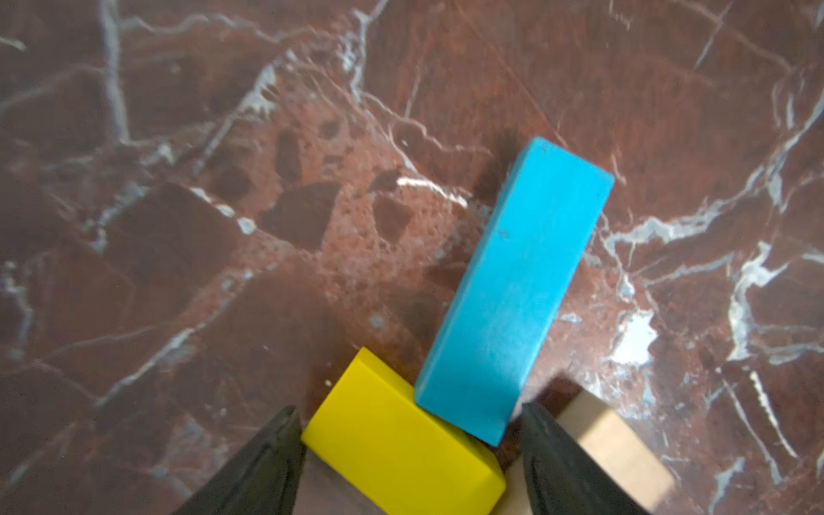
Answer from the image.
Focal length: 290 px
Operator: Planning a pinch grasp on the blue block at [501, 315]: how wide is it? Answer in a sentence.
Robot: A grasp on the blue block at [501, 315] requires a jaw opening of about 1.2 in.
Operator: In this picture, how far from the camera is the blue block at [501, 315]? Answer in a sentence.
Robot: The image puts the blue block at [501, 315] at a depth of 3.6 in.
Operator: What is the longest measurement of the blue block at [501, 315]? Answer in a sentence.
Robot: From one end to the other, the blue block at [501, 315] is roughly 3.5 in.
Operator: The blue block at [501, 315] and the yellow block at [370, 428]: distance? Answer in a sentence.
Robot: As the crow flies, the blue block at [501, 315] to the yellow block at [370, 428] is 2.1 in.
